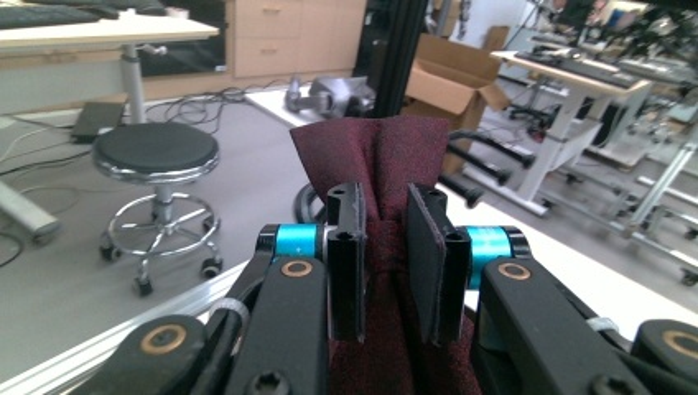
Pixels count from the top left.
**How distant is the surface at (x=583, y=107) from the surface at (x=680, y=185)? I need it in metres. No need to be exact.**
1.0 meters

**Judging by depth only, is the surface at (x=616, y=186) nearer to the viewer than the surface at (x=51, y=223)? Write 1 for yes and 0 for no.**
0

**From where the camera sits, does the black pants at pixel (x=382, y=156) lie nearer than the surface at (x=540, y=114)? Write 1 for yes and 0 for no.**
not found

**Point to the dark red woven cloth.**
(x=387, y=155)

